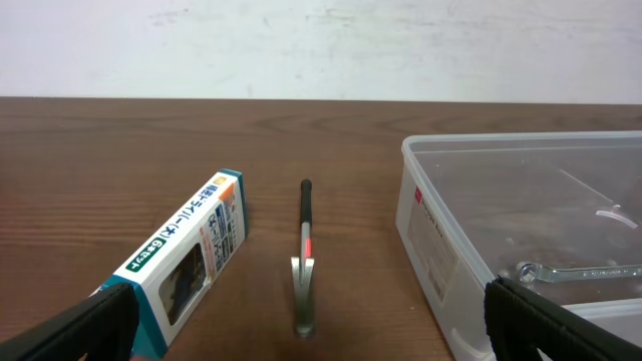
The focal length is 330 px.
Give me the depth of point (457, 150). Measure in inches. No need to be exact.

12

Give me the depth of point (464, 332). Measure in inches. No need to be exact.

9

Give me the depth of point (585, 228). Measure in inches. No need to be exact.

14

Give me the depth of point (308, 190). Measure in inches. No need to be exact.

15

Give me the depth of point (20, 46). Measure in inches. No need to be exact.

21

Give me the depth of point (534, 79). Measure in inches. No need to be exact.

24

